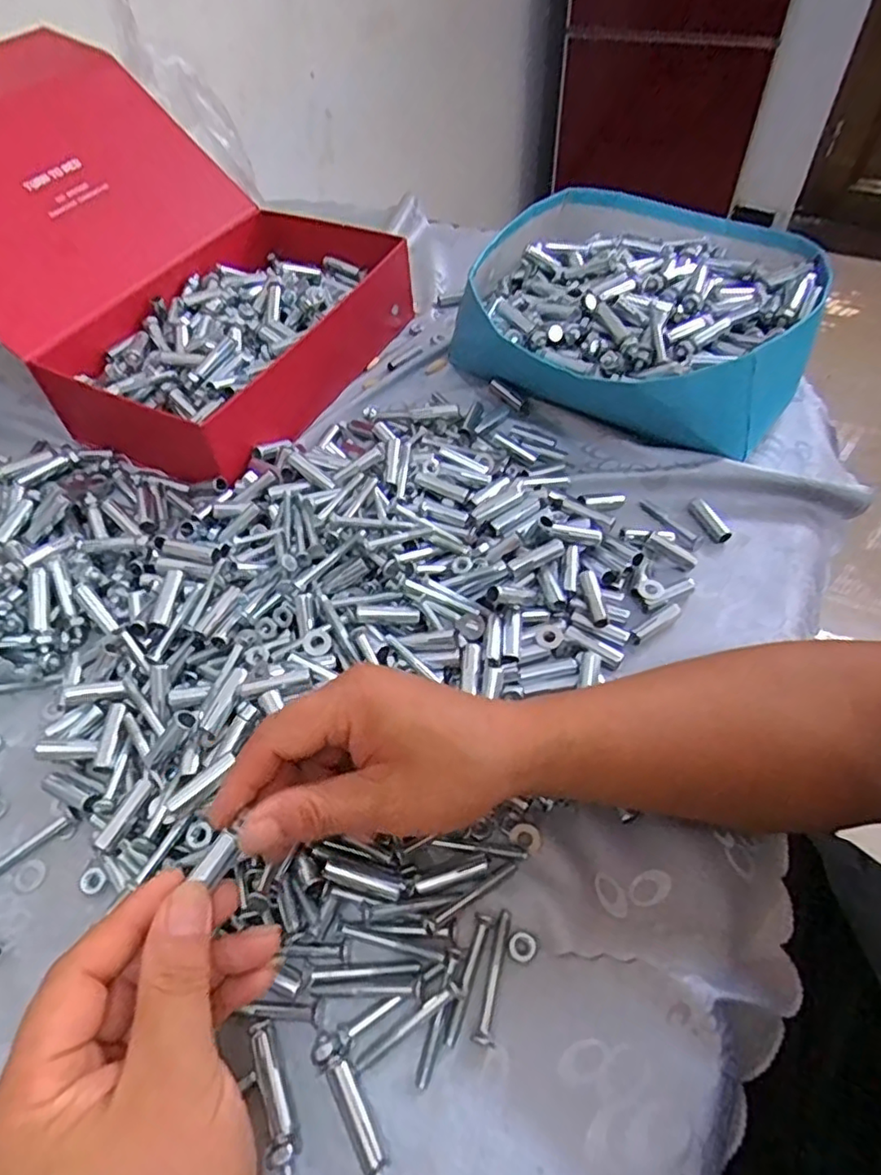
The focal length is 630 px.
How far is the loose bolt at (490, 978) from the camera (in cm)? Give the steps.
Edge pixels: (503, 910), (481, 1046)
Actual size ~ 6.5 cm
Size in the image = sqrt((503 - 481)**2 + (1046 - 910)**2) = 138 px
Distance from the camera = focal length * actual size / size in the image = 630 * 6.5 / 138 = 29.7 cm
